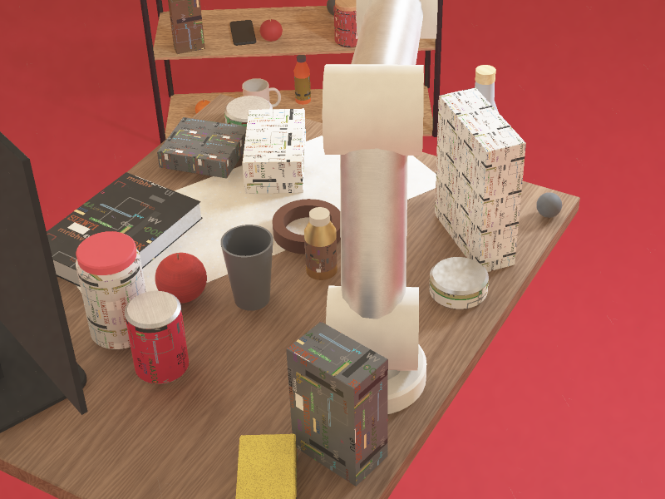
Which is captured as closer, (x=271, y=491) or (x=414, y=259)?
(x=271, y=491)

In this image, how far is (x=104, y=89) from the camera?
393.8cm

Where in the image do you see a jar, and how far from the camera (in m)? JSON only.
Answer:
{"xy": [109, 284], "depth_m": 1.544}

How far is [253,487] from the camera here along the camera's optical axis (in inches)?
54.36

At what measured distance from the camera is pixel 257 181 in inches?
74.33

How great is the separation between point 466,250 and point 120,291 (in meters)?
0.528

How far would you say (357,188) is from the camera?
1.396 meters

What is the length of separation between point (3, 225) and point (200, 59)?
9.490 feet

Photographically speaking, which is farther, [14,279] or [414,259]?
[414,259]

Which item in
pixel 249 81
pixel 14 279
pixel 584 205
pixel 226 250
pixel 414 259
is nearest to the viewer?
pixel 14 279

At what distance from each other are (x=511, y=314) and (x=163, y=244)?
1.425 meters

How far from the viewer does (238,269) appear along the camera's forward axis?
162.6cm

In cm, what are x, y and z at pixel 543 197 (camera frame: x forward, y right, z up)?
(181.5, 32.9, 8.1)

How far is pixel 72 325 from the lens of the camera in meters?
1.667

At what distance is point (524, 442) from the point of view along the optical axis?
2666 mm

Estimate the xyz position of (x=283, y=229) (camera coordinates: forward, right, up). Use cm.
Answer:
(178.7, -7.5, 3.0)

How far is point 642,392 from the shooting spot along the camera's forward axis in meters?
2.780

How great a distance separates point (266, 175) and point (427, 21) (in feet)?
1.251
